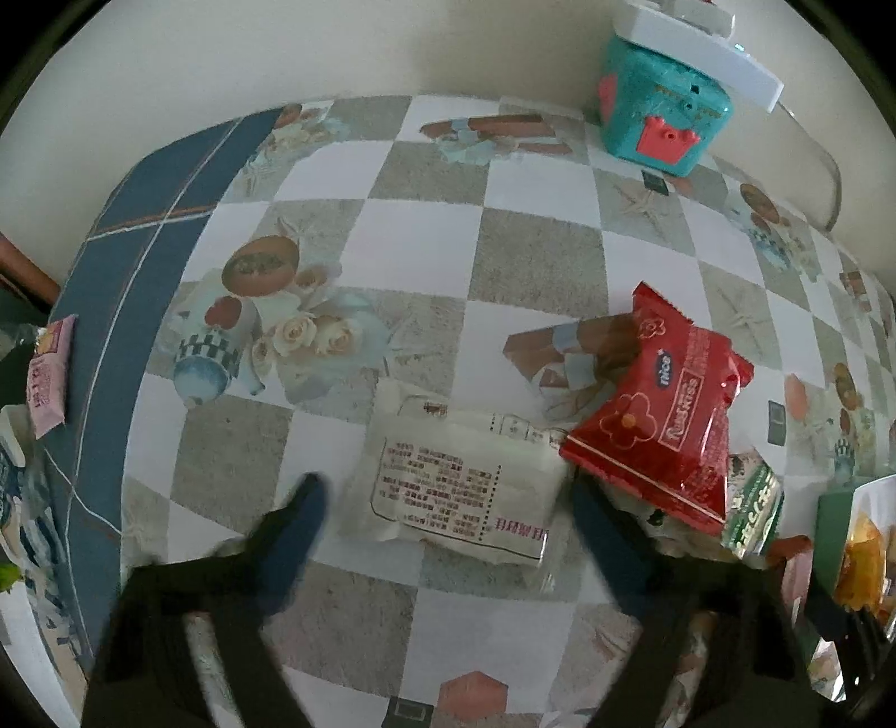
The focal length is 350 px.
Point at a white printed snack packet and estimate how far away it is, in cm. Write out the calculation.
Position in the image: (468, 481)
Edge pixels: (438, 543), (477, 411)
Size in pixels = √((477 - 438)² + (543 - 411)²) = 138 px
Actual size ≈ 4.7 cm
Depth = focal length · actual size / size in pixels = 350 · 4.7 / 138 = 11.9 cm
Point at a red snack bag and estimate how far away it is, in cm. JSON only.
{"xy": [658, 441], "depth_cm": 9.7}
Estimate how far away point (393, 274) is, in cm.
15.4
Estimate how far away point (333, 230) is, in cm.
16.3
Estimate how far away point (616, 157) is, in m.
0.179
